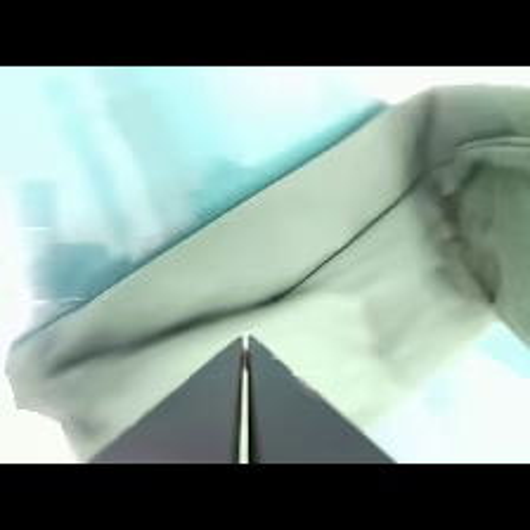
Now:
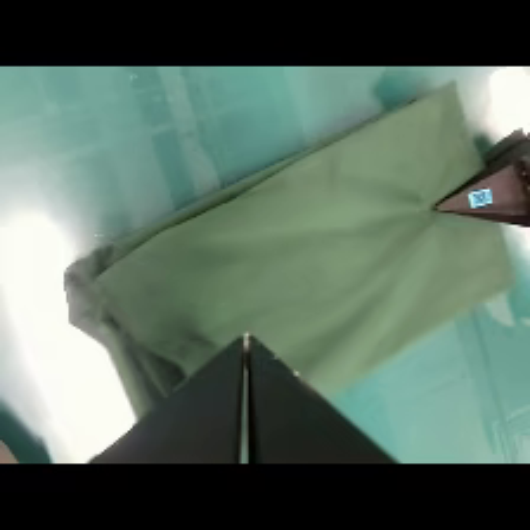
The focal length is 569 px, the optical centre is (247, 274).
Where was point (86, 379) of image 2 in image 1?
out of view
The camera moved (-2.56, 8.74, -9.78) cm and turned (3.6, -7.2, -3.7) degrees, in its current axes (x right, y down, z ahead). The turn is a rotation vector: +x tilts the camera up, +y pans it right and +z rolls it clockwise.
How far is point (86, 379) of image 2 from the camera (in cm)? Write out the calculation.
Match in image 1: out of view, so can't triangulate
Estimated depth: about 43.8 cm
